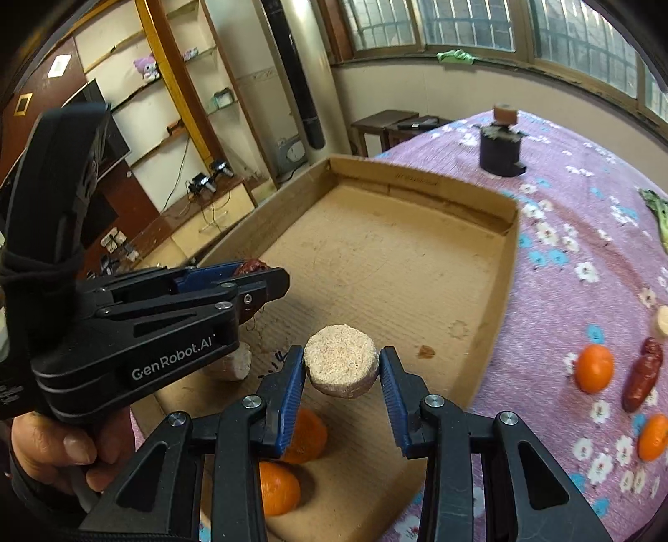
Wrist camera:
### Give the depth of the round beige cake located at 339,356 relative to the camera. [meters]
0.108 m.

### I'm curious how wide the round beige cake located at 339,356 is. [meters]
0.032 m.

